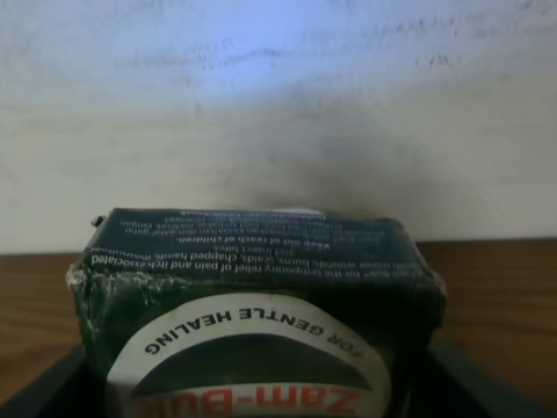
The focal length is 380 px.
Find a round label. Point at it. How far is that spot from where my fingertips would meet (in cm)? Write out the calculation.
Where the fingertips would meet: at (239, 345), depth ≈ 9.5 cm
Round label: at (245, 354), depth ≈ 6.7 cm
Forward = object depth − fingertip depth = 6.7 − 9.5 = -2.8 cm
Right of the fingertips ≈ 0.1 cm
Down from the fingertips ≈ -0.9 cm
Total distance = √(forward² + right² + down²) = √((-2.8)² + 0.1² + (-0.9)²) = 2.9 cm
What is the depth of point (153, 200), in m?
0.236
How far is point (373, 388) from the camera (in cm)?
6.9
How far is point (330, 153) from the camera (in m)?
0.198
